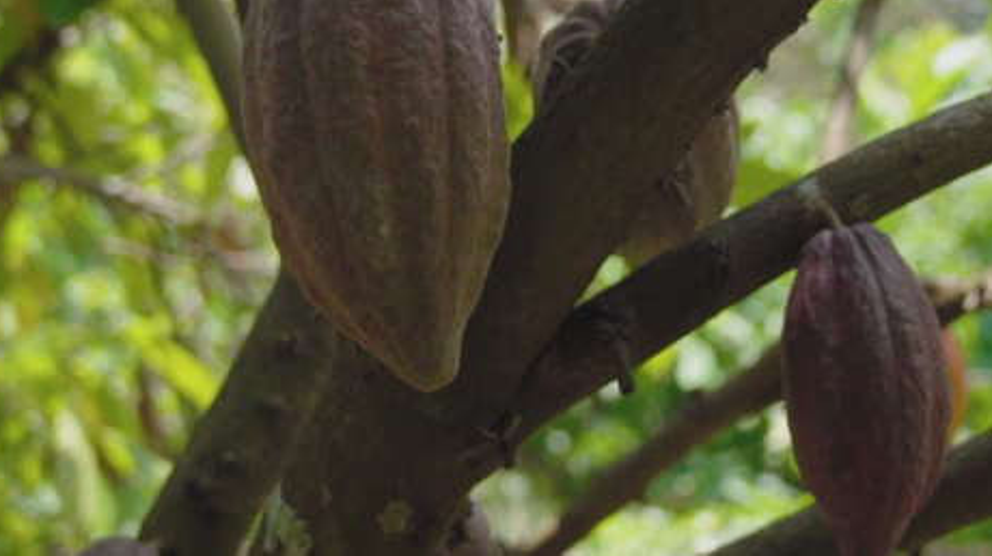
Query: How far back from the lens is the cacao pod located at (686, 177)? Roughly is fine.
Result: about 1255 millimeters
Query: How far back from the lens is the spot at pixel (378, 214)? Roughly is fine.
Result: about 963 millimeters
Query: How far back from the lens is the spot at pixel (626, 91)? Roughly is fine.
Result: about 1093 millimeters
